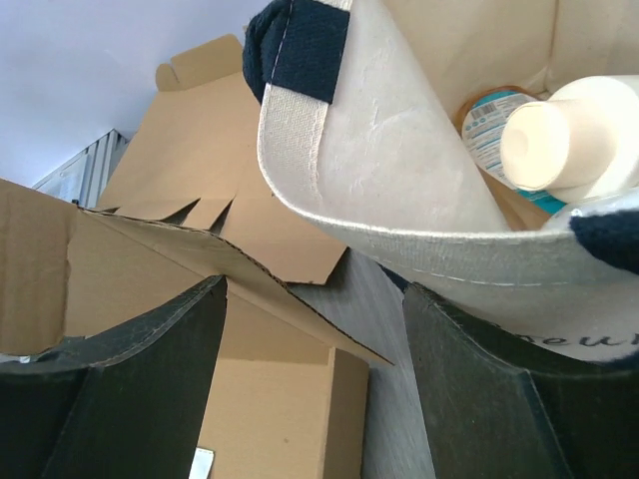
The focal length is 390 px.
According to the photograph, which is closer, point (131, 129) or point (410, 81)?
point (410, 81)

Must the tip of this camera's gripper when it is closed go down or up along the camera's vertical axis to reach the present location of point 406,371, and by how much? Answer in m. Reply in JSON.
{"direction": "down", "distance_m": 0.083}

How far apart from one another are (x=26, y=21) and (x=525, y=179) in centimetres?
75.1

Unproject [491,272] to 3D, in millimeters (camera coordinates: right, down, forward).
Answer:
(43, 8, 97)

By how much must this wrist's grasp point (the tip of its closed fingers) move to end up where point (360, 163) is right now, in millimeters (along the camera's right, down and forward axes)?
(20, -51, 21)

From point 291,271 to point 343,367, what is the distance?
5.34 inches

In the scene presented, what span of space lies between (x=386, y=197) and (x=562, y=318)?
0.288 feet

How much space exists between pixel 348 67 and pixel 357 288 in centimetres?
22.0

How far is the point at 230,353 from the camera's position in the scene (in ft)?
1.193

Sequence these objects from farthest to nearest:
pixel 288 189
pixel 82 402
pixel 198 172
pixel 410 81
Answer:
pixel 198 172, pixel 410 81, pixel 288 189, pixel 82 402

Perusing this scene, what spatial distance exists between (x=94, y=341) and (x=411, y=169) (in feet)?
0.475

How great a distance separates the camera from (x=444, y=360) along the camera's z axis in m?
0.101

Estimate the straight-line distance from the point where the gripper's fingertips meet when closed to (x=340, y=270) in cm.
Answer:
22.0

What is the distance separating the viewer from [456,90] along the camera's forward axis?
0.983ft

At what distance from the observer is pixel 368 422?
0.292 metres

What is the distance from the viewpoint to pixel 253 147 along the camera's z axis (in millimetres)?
524

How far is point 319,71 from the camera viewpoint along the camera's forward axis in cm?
16.0

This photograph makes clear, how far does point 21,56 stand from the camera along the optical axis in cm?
63.4

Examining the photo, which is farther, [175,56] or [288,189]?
[175,56]

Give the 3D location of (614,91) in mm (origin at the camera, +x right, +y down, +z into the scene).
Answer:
(151, -76, 199)

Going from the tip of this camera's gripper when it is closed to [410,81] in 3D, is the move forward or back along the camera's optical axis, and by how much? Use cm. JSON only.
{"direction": "forward", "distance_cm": 3.3}

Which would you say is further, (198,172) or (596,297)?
(198,172)

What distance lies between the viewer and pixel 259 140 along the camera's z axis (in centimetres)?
15.2

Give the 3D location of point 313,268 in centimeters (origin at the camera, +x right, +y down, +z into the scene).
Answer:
(-0.8, 2.8, 37.5)

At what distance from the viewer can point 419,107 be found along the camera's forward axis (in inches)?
7.26

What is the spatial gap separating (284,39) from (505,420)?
14.8 cm

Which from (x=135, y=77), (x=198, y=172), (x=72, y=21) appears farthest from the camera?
(x=135, y=77)
